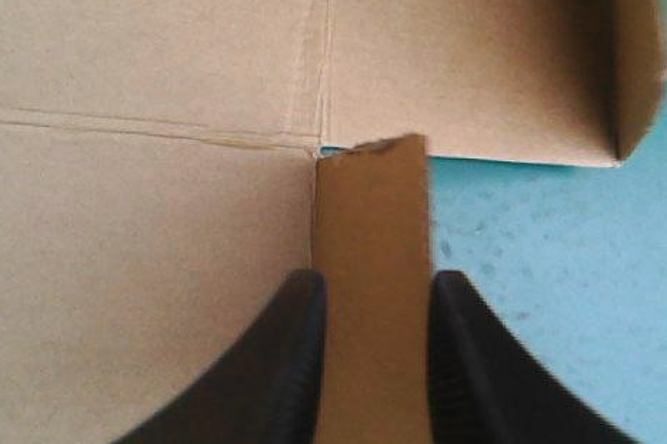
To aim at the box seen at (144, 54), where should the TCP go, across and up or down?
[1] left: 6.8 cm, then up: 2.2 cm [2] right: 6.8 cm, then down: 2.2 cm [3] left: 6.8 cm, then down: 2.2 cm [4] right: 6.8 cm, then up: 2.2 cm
[1] left: 6.8 cm, then up: 2.2 cm
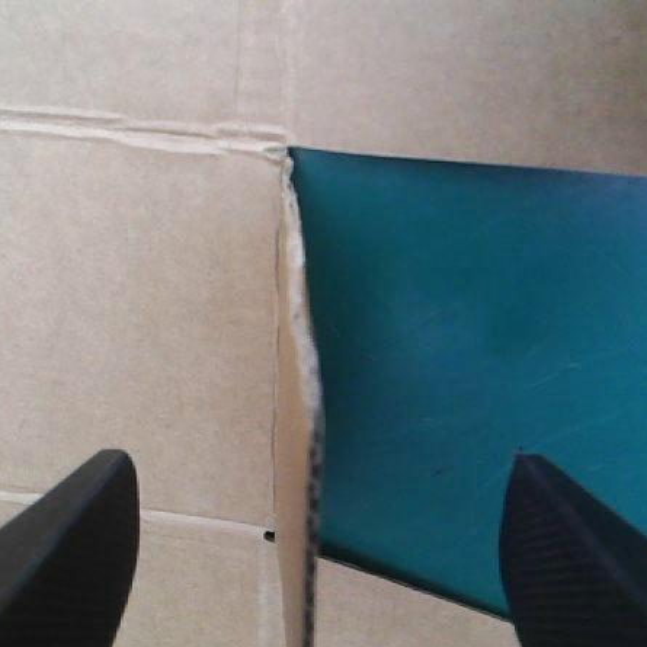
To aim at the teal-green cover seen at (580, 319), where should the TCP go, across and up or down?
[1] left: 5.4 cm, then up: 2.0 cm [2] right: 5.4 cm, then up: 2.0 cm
[2] right: 5.4 cm, then up: 2.0 cm
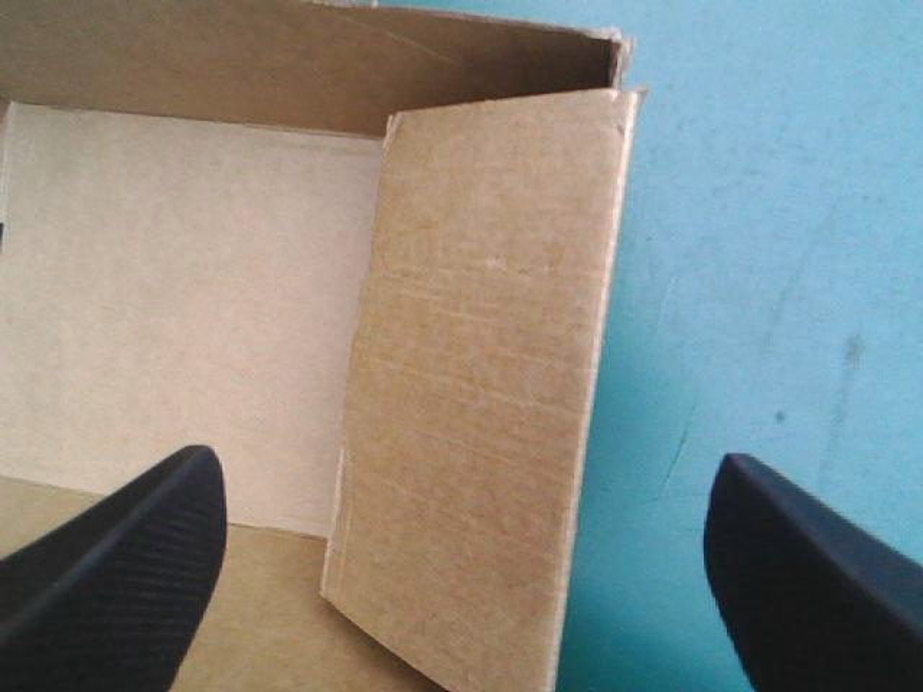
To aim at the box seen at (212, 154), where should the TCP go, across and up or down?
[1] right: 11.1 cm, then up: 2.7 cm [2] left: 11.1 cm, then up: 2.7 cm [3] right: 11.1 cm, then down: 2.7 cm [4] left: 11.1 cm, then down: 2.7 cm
[2] left: 11.1 cm, then up: 2.7 cm
